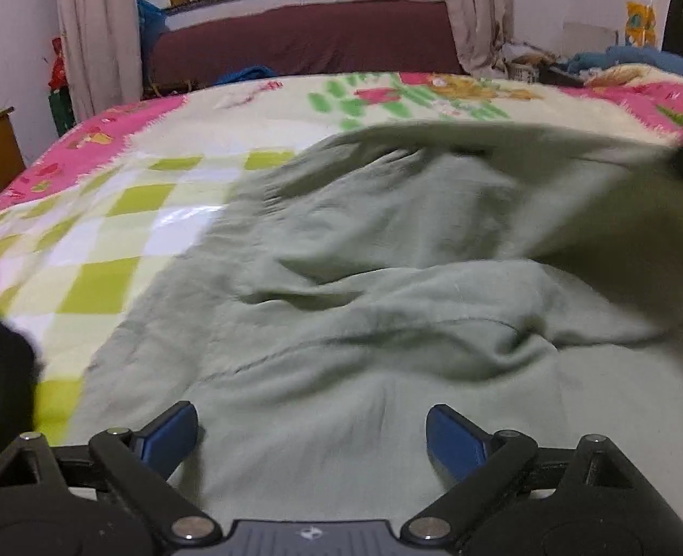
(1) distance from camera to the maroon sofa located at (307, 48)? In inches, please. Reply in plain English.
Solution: The maroon sofa located at (307, 48) has a depth from the camera of 68.5 inches.
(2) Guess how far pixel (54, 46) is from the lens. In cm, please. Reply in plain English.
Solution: Relative to the camera, pixel (54, 46) sits at a depth of 157.0 centimetres.
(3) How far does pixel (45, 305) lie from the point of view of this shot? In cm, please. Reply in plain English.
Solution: Pixel (45, 305) sits 24.0 centimetres from the camera.
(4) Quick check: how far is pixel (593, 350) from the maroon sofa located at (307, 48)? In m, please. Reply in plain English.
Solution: Measured point to point, pixel (593, 350) and the maroon sofa located at (307, 48) are 1.962 metres apart.
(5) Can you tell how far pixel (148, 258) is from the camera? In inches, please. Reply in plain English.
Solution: Pixel (148, 258) has a depth from the camera of 10.8 inches.
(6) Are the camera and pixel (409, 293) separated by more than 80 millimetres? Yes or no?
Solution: yes
